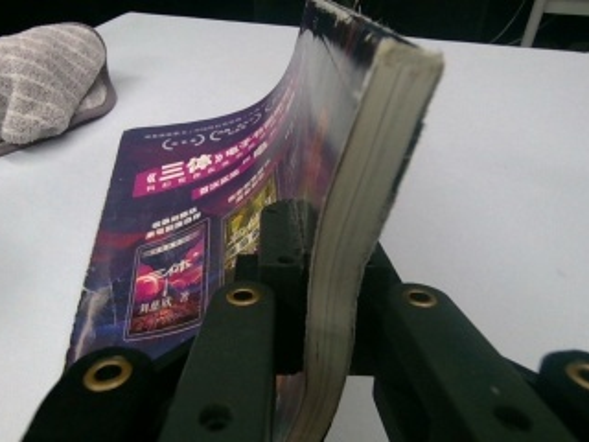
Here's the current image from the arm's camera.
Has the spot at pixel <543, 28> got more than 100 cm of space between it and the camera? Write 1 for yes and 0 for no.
1

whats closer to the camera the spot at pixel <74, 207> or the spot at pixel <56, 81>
spot at pixel <74, 207>

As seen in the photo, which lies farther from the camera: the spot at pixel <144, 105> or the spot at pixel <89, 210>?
spot at pixel <144, 105>

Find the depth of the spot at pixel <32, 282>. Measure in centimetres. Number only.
20.6

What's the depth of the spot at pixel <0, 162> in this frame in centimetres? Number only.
29.7

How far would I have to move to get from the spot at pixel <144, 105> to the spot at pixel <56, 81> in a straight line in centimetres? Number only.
6.9

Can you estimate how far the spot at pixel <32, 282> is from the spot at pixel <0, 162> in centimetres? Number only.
14.8

